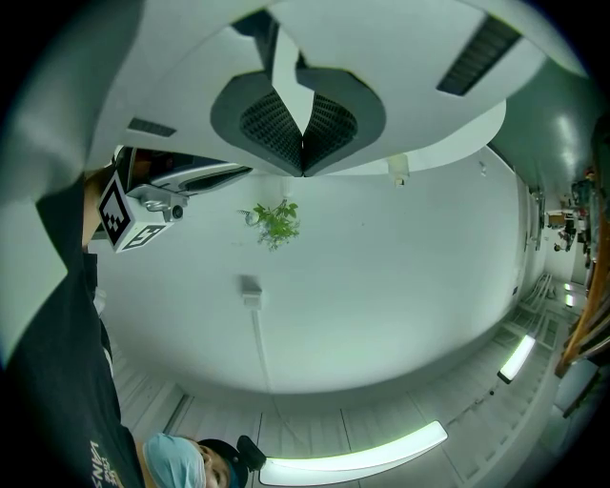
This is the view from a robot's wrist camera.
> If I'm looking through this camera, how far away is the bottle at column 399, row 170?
About 37.4 cm
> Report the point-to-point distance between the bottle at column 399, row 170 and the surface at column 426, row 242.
About 58.1 cm
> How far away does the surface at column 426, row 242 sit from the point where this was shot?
About 70.2 cm
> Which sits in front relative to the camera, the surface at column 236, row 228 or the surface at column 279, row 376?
The surface at column 236, row 228
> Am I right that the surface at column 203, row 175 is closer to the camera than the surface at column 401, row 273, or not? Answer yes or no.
Yes
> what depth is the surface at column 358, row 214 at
About 66.0 cm
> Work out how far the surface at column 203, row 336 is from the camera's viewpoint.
About 72.0 cm
